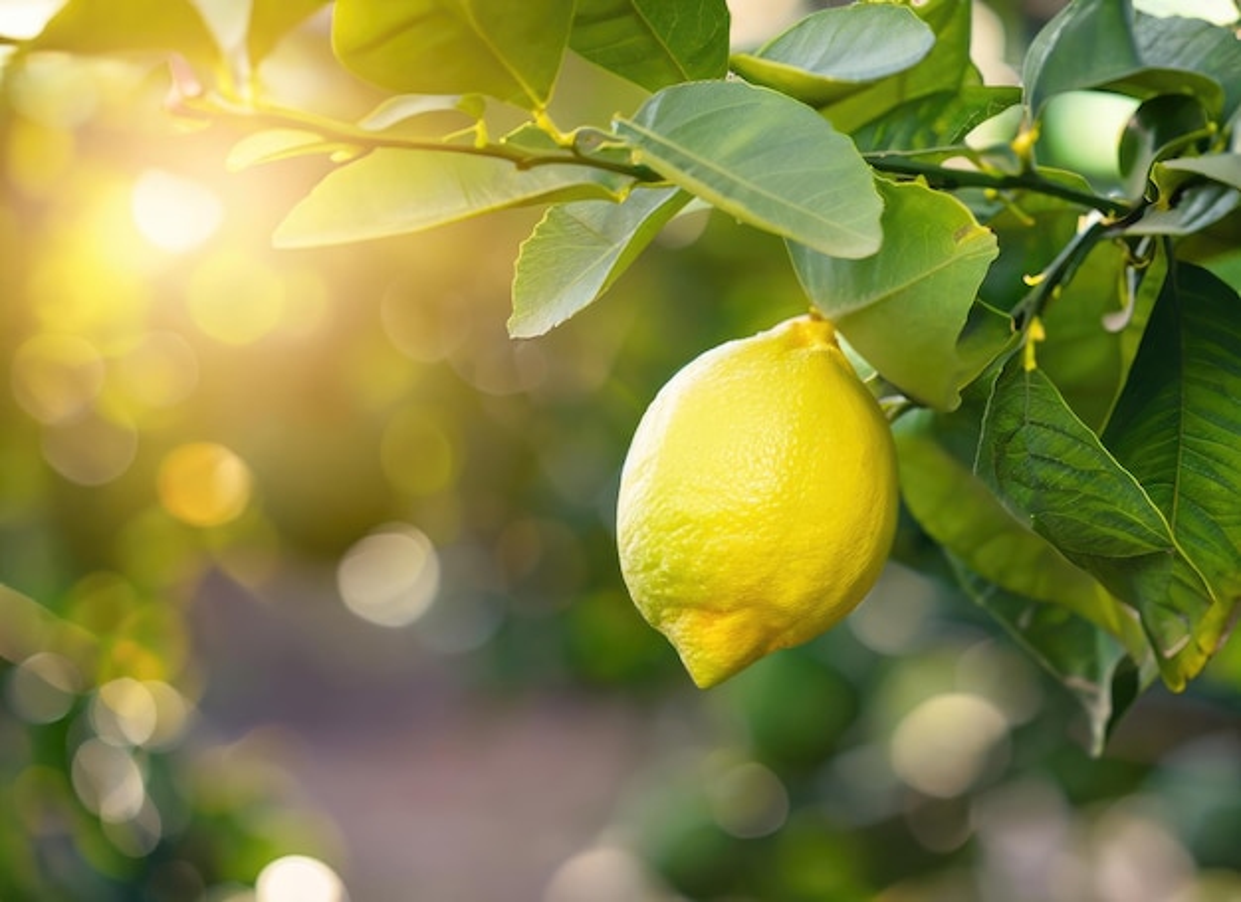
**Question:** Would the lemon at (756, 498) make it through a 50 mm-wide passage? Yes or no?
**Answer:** No.

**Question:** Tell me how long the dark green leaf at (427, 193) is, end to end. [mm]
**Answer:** 76 mm.

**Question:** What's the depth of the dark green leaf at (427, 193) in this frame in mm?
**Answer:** 508 mm.

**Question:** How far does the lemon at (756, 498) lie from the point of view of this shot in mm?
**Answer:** 555 mm.

